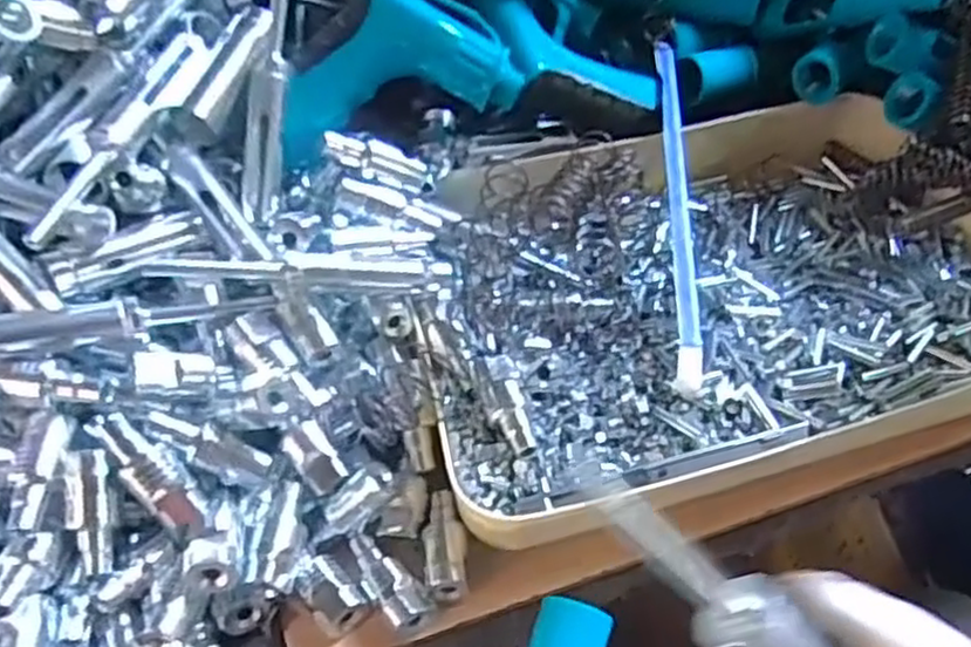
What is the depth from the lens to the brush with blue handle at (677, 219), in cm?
44.4
